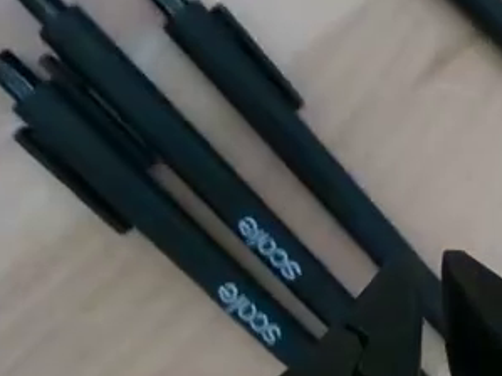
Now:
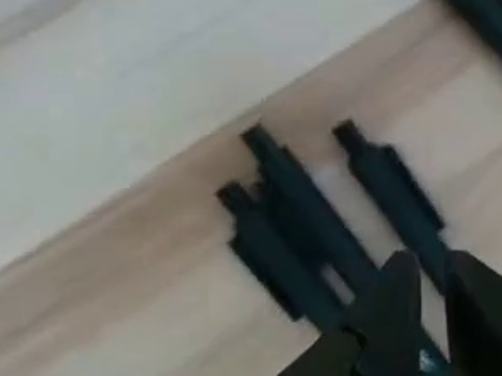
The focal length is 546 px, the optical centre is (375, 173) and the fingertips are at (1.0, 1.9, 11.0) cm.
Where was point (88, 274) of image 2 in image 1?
out of view
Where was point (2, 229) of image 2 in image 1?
out of view
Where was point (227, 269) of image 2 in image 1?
[22, 170]
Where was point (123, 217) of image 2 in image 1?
out of view
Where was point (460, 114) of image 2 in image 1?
out of view
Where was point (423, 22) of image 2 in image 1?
out of view
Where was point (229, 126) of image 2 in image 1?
out of view
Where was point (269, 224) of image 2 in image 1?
[72, 112]
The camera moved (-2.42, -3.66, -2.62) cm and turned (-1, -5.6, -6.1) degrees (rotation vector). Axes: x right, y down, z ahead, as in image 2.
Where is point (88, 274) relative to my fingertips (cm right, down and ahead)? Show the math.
In image 1: out of view, so can't triangulate
Depth ≈ 14.3 cm
Right of the camera = (x − centre x) × depth ÷ focal length = (88 − 375) × 14.3 ÷ 546 = -7.5 cm
Down from the camera = (y − centre y) × depth ÷ focal length = (274 − 173) × 14.3 ÷ 546 = 2.6 cm
From the fingertips = (right, down, depth) − fingertips = (-7.5, 2.6, 14.3) − (1.0, 1.9, 11.0) = (-8.5, 0.7, 3.3) cm
If I closed now, would that point be between the fingertips? no
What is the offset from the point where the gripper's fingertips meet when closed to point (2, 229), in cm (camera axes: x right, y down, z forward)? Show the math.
In image 1: out of view, so can't triangulate
Depth ≈ 13.7 cm
Right of the camera = (x − centre x) × depth ÷ focal length = (2 − 375) × 13.7 ÷ 546 = -9.4 cm
Down from the camera = (y − centre y) × depth ÷ focal length = (229 − 173) × 13.7 ÷ 546 = 1.4 cm
From the fingertips = (right, down, depth) − fingertips = (-9.4, 1.4, 13.7) − (1.0, 1.9, 11.0) = (-10.4, -0.5, 2.7) cm
If I closed now, would that point be between the fingertips? no
